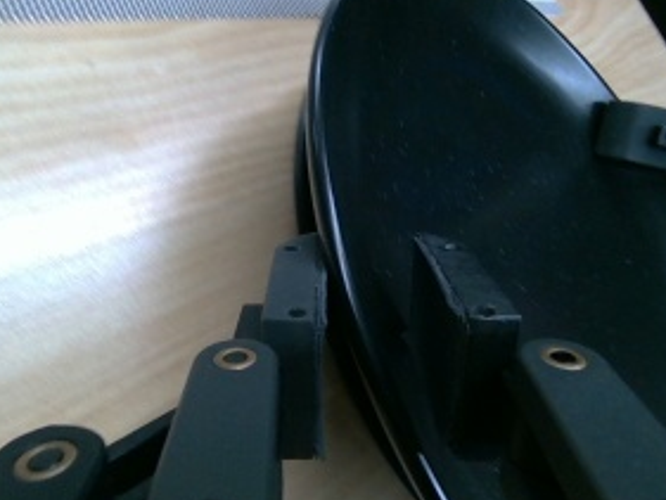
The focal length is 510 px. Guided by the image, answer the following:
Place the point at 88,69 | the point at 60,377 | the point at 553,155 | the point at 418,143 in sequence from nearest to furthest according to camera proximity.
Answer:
the point at 60,377 → the point at 88,69 → the point at 418,143 → the point at 553,155

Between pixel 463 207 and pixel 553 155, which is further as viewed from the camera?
pixel 553 155

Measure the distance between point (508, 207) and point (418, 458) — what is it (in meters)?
0.119

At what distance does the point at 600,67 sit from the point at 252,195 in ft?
1.081

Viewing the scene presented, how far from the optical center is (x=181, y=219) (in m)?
0.138

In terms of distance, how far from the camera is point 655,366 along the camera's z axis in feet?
0.617

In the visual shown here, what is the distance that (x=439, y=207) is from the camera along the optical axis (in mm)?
162

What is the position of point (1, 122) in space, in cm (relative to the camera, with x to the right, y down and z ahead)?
(-8.0, -3.1, 12.0)

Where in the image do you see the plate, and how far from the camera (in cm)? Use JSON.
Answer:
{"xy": [482, 143], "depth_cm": 18.4}

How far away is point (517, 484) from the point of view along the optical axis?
0.225 ft

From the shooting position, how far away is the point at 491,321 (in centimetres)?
7.3

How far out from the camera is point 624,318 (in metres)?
0.192

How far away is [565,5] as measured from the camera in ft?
1.230

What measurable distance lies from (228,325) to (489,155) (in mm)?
111

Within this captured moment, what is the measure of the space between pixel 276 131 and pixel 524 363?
121mm

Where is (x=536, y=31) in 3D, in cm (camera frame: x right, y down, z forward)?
(8.1, -8.7, 20.5)

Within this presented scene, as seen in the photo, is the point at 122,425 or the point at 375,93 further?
the point at 375,93

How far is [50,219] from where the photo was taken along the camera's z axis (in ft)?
0.390
